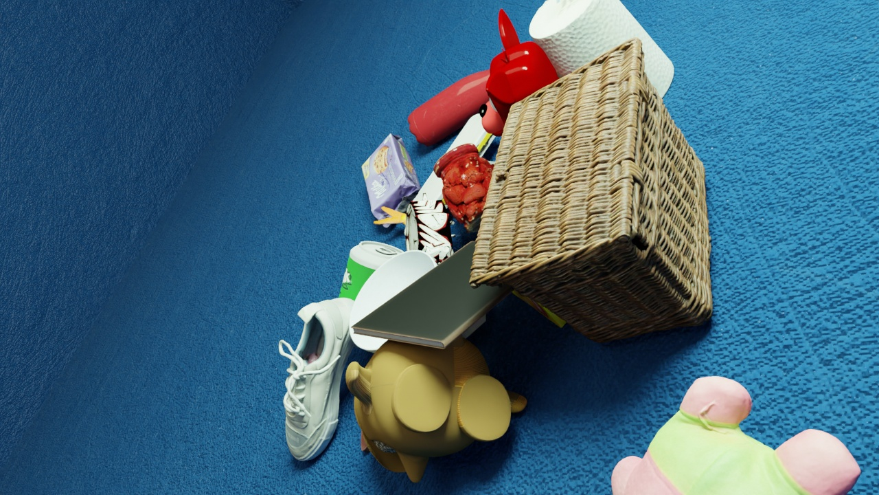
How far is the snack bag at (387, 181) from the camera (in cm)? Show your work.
Edges: (390, 134), (376, 218)
Physical size across the view ≈ 15.9 cm
Apparent size = √((390 − 376)² + (218 − 134)²) = 85 px
Focal length ≈ 630 px
Distance from the camera = focal length × physical size ÷ apparent size = 630 × 15.9 ÷ 85 = 117.8 cm
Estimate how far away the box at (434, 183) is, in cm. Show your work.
Edges: (479, 113), (419, 201)
Physical size across the view ≈ 16.7 cm
Apparent size = √((479 − 419)² + (201 − 113)²) = 107 px
Distance from the camera = focal length × physical size ÷ apparent size = 630 × 16.7 ÷ 107 = 98.3 cm
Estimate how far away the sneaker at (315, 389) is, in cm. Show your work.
Edges: (316, 302), (312, 459)
Physical size across the view ≈ 21.2 cm
Apparent size = √((316 − 312)² + (459 − 302)²) = 157 px
Distance from the camera = focal length × physical size ÷ apparent size = 630 × 21.2 ÷ 157 = 85.1 cm
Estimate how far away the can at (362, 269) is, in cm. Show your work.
Edges: (339, 297), (391, 245)
Physical size across the view ≈ 10.6 cm
Apparent size = √((391 − 339)² + (297 − 245)²) = 74 px
Distance from the camera = focal length × physical size ÷ apparent size = 630 × 10.6 ÷ 74 = 90.2 cm
